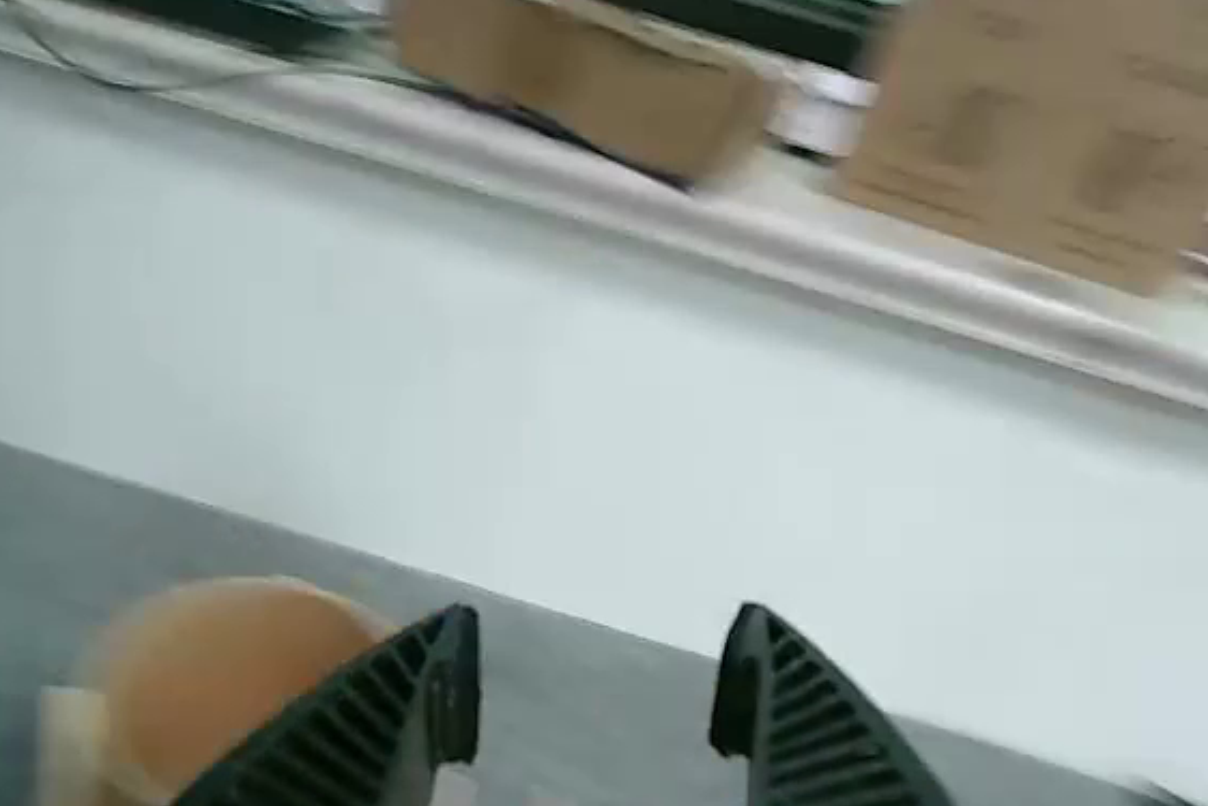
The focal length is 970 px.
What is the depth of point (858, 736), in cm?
10.0
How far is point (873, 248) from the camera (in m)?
0.427
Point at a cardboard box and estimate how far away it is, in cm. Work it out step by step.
Location: (667, 99)
Edge pixels: (394, 3), (761, 133)
Size in the image = √((761 − 394)² + (133 − 3)²) = 389 px
Physical size ≈ 17.5 cm
Distance = focal length × physical size / size in the image = 970 × 17.5 / 389 = 43.6 cm
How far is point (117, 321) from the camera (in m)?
0.537
